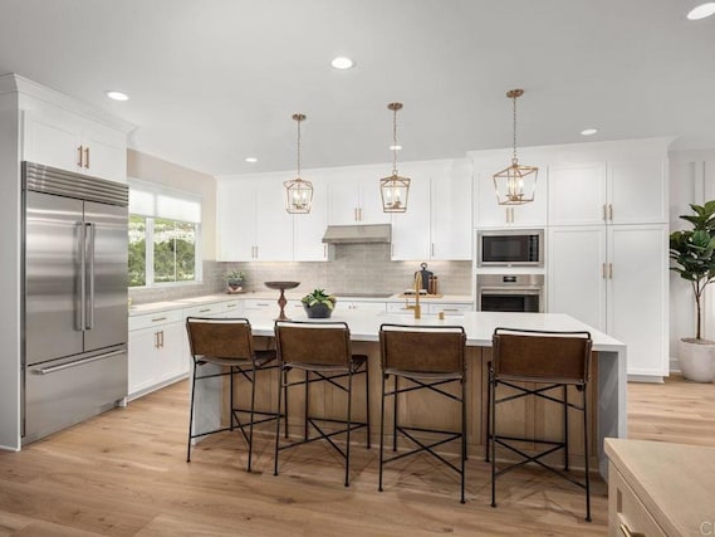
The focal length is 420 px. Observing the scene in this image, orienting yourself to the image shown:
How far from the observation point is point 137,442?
3164mm

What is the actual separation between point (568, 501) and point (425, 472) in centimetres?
81

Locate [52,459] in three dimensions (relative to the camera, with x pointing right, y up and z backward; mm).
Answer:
(-2078, -1301, -2889)

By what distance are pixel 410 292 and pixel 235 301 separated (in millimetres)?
2337

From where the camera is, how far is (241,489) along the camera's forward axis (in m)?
2.47

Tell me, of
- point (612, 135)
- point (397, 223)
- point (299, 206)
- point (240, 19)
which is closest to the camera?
point (240, 19)

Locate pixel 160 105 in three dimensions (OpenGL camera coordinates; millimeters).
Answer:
(-1573, 1304, -3374)

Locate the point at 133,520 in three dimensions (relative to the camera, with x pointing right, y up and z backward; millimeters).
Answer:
(-1161, -1306, -2198)

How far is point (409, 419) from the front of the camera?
2921 mm

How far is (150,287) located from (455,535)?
420 cm

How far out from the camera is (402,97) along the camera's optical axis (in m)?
3.20

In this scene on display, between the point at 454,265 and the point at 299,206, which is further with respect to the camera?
the point at 454,265

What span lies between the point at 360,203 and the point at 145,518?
4193 mm

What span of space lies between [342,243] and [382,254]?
0.59 m

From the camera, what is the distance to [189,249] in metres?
5.74

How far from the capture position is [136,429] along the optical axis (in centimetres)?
341

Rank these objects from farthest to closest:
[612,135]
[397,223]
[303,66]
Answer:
1. [397,223]
2. [612,135]
3. [303,66]

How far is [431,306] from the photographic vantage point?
4.94 meters

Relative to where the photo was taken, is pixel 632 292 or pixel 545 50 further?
pixel 632 292

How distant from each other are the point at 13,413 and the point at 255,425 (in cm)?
170

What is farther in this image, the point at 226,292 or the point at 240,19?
the point at 226,292

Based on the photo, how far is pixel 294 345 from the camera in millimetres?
2572

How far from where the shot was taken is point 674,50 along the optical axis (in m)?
2.48
